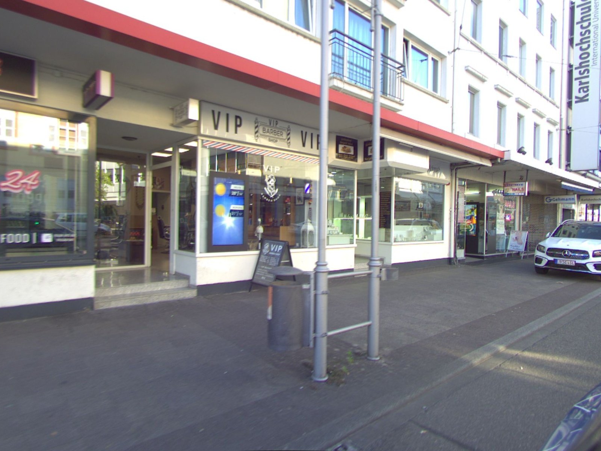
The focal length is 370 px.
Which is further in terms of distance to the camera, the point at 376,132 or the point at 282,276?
the point at 282,276

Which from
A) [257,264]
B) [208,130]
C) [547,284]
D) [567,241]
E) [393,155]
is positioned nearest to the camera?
[208,130]

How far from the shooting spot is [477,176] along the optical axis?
557 inches

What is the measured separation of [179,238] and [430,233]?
844 cm

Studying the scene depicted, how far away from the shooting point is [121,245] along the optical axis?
9.69m

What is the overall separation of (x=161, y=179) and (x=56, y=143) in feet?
29.4

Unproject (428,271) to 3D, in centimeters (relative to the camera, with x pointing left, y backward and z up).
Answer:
(-358, -1062, -126)

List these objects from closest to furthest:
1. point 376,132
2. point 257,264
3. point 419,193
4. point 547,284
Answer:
point 376,132, point 257,264, point 547,284, point 419,193

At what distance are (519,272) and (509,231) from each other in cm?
815

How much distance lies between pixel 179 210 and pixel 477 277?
781cm

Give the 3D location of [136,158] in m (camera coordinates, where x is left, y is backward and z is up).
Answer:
(5.96, -13.27, 2.33)

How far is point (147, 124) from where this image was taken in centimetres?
596

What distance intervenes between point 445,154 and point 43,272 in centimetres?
1069

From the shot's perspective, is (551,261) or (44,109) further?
(551,261)

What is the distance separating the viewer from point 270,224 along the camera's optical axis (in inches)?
422

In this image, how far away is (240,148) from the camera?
23.2 feet

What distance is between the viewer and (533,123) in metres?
18.3

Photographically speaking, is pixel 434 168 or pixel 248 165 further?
pixel 434 168

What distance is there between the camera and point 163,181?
13.9 meters

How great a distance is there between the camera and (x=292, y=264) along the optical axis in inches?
319

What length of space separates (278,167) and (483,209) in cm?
1035

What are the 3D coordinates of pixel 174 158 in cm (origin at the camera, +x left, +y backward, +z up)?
(246, -718, 126)

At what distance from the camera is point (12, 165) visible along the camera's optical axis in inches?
187
